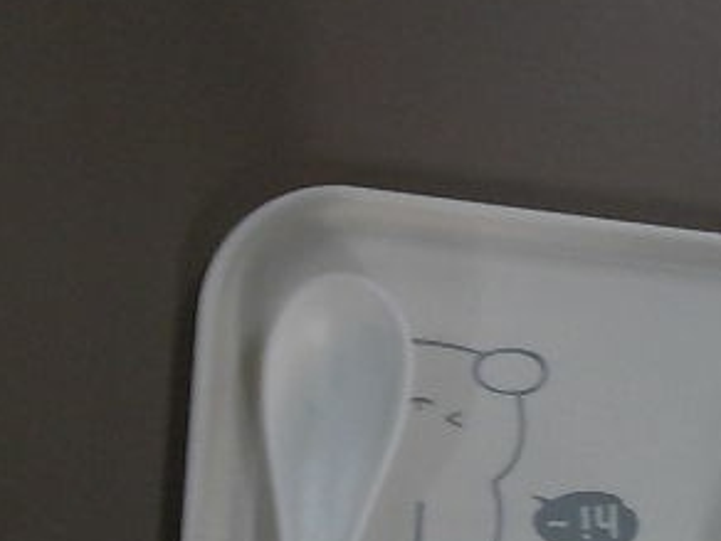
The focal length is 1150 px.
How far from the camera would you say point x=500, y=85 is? 29.7 cm
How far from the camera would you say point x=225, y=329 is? 28.7 cm
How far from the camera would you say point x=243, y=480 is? 28.9 cm
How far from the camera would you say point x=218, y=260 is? 28.4 cm
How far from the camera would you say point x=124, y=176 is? 29.2 cm
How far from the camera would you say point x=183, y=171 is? 29.3 cm
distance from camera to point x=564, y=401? 29.7 cm
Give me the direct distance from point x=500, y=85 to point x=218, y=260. 8.5 cm
